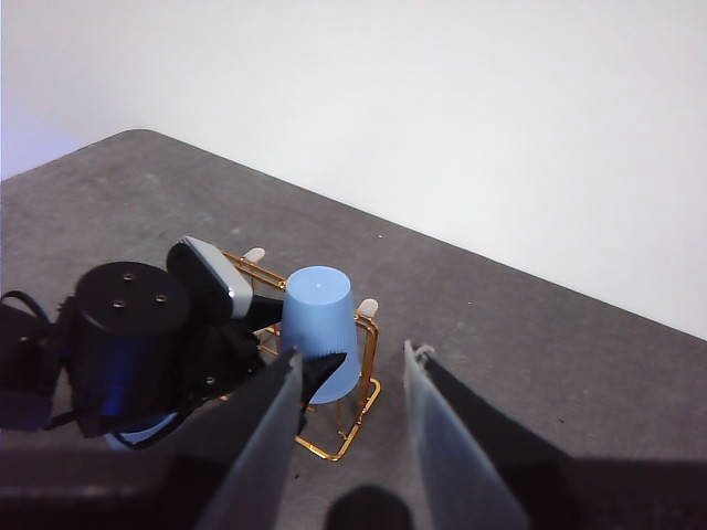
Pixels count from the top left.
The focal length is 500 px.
[request] Checking: how far is the held cup at (322, 332) from the rack at (368, 359)?
[reply] About 9.2 in.
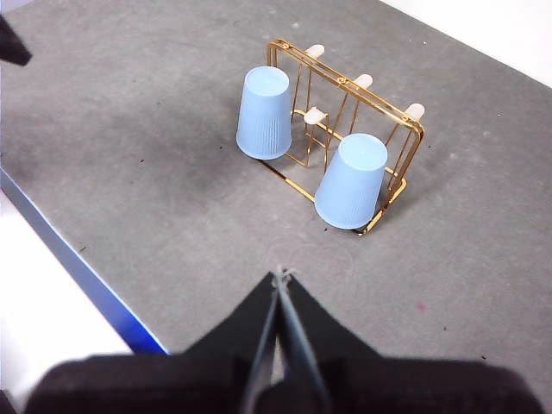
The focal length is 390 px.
[request] Checking: how far is pixel (433, 291) from pixel (204, 74)?
[reply] About 20.4 in.
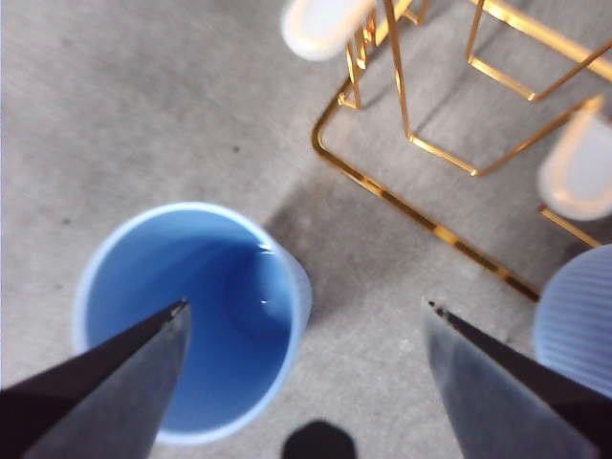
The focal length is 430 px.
[request] Checking: how far is pixel (252, 37) from the rack at (424, 221)?
[reply] About 6.2 in.
